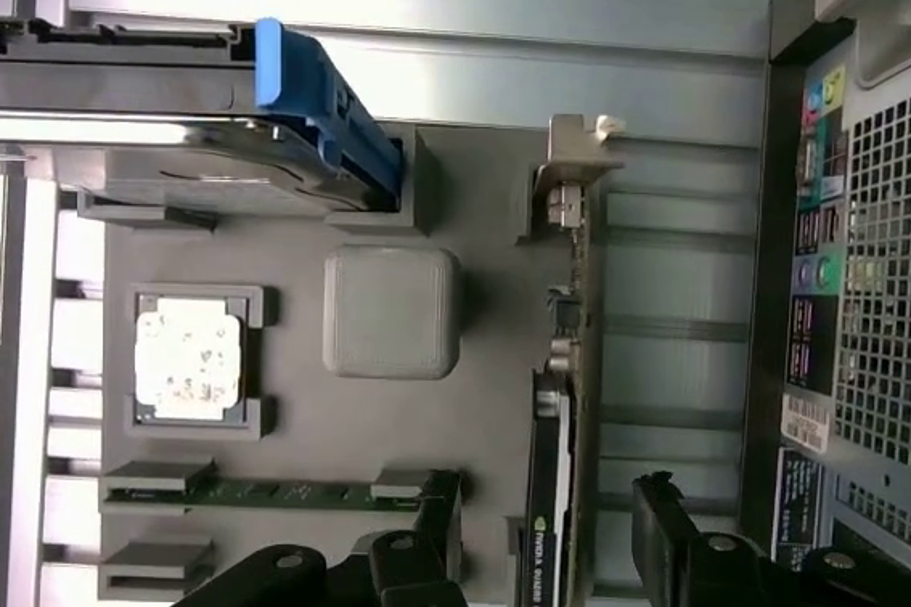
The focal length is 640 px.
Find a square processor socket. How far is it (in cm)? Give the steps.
Pixel: (198, 333)
Edge pixels: (198, 437), (202, 286)
Size in the image = √((202 − 198)² + (437 − 286)²) = 151 px
Real size ≈ 6.3 cm
Depth = focal length × real size ÷ size in the image = 640 × 6.3 ÷ 151 = 26.7 cm
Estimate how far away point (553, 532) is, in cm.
20.2
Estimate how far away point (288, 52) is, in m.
0.117
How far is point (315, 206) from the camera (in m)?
0.227
